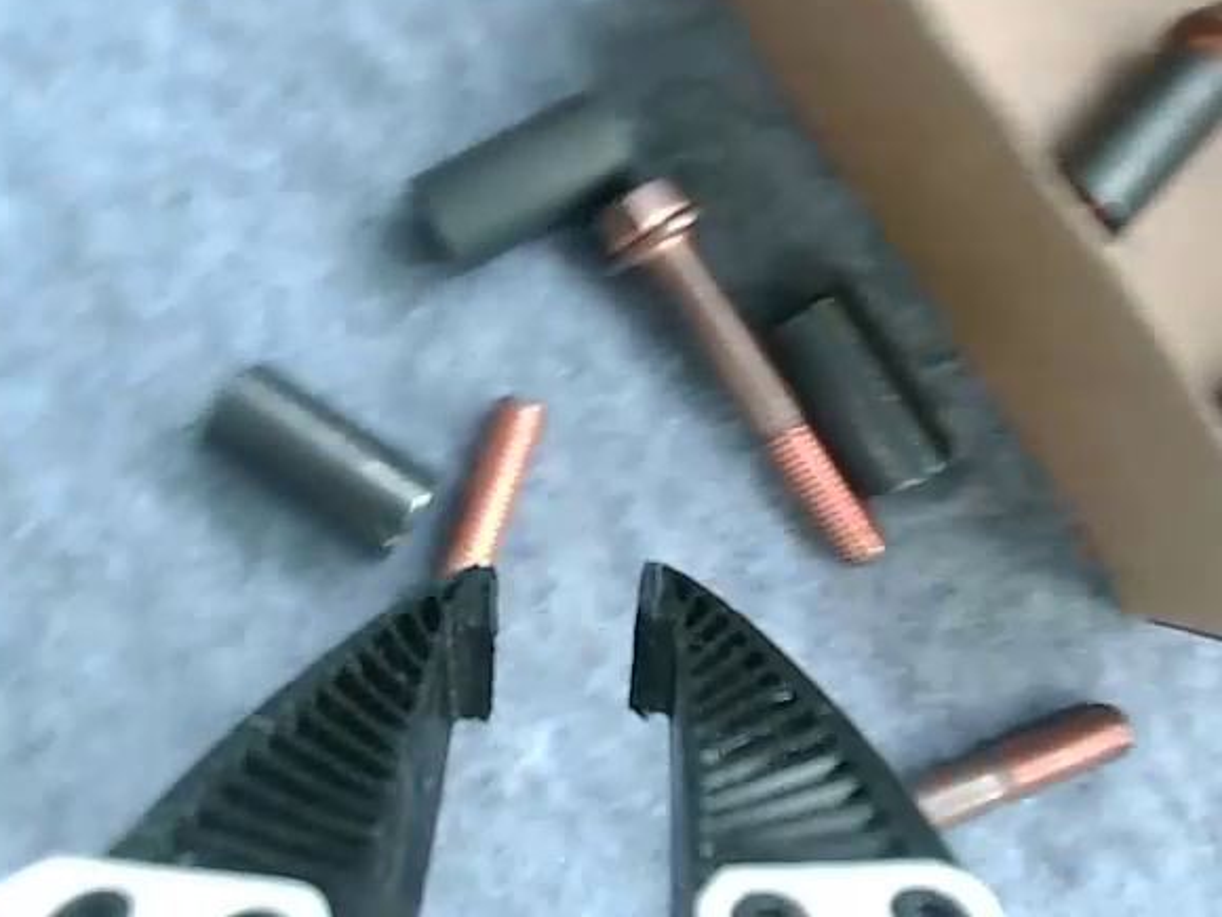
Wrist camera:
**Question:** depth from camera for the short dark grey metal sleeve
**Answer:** 0.145 meters

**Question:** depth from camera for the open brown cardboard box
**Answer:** 0.151 meters

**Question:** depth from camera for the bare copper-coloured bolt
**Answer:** 0.157 meters

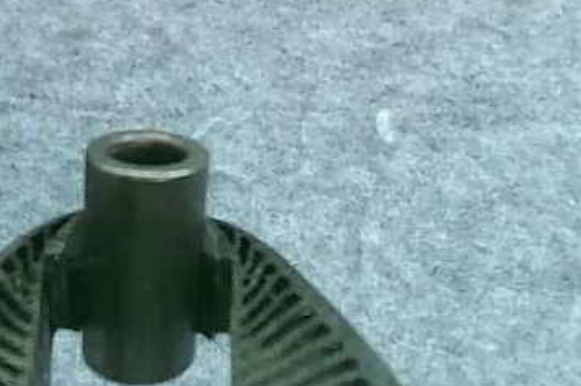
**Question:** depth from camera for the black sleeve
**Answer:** 0.107 meters

